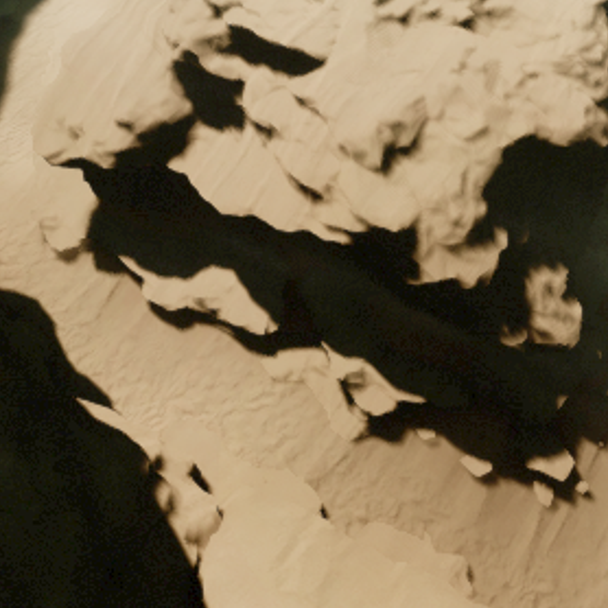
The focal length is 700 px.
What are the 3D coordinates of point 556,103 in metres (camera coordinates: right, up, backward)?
(5.96, 4.86, -17.97)

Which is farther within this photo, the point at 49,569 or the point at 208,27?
the point at 208,27

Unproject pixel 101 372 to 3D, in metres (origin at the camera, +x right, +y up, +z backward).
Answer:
(-5.48, -1.84, -18.13)

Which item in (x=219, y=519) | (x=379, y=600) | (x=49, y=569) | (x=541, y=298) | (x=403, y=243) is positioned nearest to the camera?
(x=49, y=569)

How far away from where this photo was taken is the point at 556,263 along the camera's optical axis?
60.0ft

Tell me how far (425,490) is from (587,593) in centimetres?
410

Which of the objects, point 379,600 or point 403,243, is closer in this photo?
point 379,600

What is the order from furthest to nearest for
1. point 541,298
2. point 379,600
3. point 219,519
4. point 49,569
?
point 541,298 → point 219,519 → point 379,600 → point 49,569

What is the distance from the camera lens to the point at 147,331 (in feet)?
61.7

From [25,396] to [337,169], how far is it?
885cm

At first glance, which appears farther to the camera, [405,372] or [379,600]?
[405,372]

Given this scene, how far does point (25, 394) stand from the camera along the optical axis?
12.3 m

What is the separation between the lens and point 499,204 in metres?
17.6

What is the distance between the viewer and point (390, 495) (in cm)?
1702

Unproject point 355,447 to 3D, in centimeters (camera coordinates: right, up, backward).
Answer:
(114, -351, -1746)

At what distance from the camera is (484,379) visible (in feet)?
59.0

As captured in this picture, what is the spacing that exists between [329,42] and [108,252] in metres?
8.23

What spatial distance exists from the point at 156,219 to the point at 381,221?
274 inches

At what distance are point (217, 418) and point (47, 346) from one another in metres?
5.14

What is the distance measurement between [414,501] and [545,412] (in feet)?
12.7

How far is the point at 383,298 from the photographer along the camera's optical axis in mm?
18754

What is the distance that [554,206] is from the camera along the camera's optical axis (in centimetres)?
1847

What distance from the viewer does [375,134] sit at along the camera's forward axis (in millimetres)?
16694
